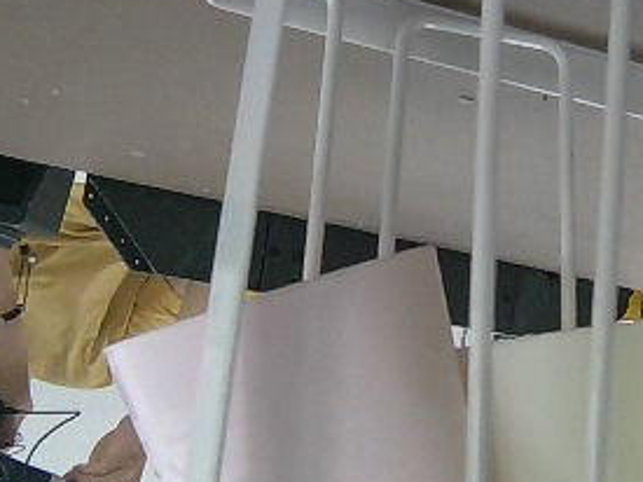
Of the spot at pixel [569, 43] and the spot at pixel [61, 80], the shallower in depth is the spot at pixel [569, 43].
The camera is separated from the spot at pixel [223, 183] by 57.2 cm.
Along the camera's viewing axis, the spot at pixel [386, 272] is 22.7 cm out.
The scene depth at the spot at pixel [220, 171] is 54.4 cm.
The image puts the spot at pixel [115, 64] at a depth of 38.1 cm.
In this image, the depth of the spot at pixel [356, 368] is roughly 22.5 cm.
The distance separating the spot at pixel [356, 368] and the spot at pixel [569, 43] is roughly 11.9 cm.
